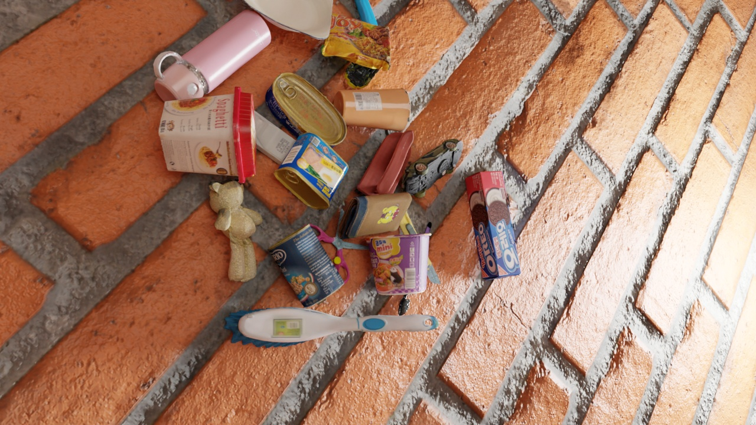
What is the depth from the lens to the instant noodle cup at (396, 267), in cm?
91.2
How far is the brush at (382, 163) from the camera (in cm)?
95.7
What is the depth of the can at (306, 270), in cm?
84.4
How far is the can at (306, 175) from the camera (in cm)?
88.4
